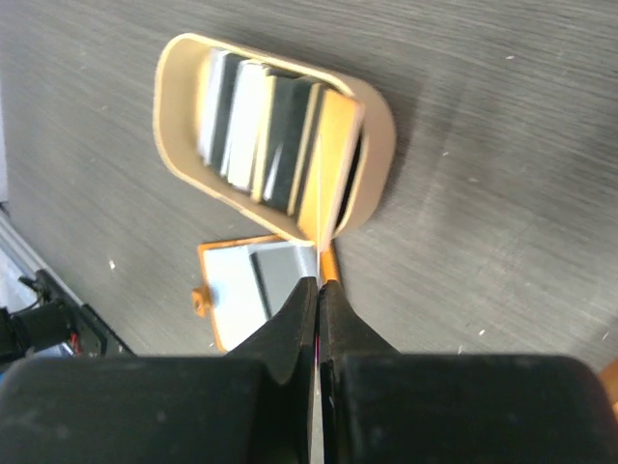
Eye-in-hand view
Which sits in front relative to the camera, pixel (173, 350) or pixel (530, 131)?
Pixel (530, 131).
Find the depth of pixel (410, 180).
About 25.2 centimeters.
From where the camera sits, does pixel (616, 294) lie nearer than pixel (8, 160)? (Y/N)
Y.
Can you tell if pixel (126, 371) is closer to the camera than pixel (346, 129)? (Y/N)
Y.
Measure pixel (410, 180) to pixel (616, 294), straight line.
About 12.2 centimeters.
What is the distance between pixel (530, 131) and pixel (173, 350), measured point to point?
About 42.2 centimeters.
